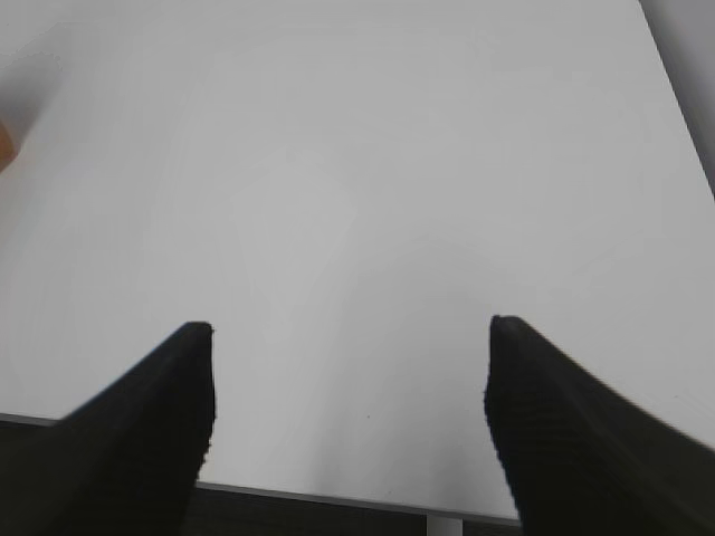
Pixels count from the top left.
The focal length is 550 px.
| relative depth the spot at pixel (652,153) wrt the spot at pixel (88,504) | 42.2 cm. |
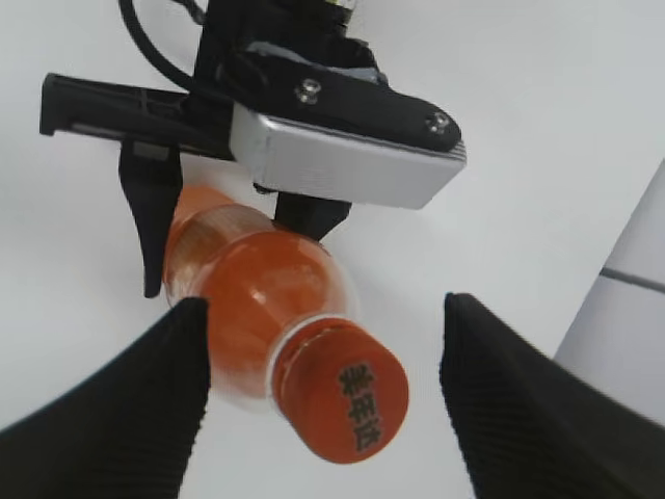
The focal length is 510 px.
| relative depth the spot at pixel (473,279) wrt the spot at pixel (37,231) | 13.4 cm. |
